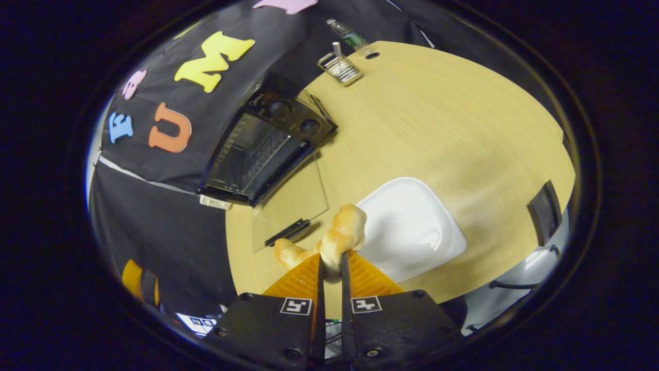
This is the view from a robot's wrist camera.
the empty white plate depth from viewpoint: 7.7 inches
